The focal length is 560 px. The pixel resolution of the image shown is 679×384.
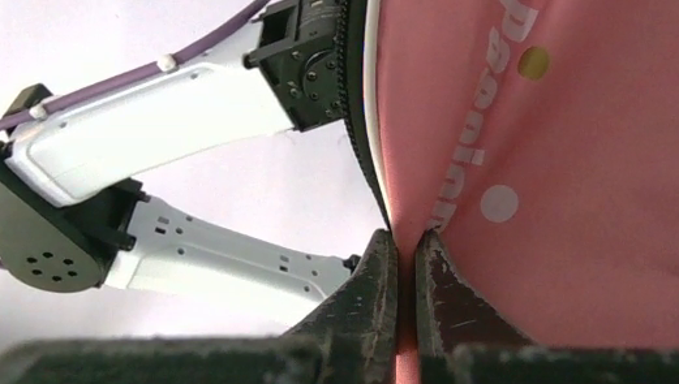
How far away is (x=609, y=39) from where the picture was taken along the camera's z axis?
0.475 feet

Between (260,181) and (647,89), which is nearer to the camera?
(647,89)

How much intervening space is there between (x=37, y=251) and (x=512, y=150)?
1.207ft

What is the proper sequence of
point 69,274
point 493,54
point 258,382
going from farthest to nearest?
point 69,274 > point 493,54 > point 258,382

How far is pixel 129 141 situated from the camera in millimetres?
367

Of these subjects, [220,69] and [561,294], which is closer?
[561,294]

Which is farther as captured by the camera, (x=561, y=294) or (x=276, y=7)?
(x=276, y=7)

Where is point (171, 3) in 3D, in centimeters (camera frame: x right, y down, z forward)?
(-22.3, -25.5, 78.2)

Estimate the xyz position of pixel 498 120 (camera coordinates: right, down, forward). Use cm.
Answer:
(4.3, -1.9, 14.6)

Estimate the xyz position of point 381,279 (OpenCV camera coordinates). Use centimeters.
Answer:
(0.8, 1.7, 10.8)

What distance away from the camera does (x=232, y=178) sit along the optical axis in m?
0.83

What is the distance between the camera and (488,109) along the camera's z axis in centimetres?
14.4

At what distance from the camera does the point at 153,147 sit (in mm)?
369

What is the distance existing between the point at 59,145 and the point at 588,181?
33.1 centimetres

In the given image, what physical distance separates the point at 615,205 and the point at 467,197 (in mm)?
42

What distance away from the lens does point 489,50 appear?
138 mm

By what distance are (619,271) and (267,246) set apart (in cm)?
38.7

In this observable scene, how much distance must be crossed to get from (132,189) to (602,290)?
392 millimetres

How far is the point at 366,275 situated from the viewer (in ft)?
0.36

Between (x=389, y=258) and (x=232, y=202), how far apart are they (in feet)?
2.41

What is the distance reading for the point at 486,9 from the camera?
0.13m

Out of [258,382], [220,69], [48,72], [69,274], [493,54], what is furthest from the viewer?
[48,72]

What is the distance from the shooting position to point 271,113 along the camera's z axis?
344mm
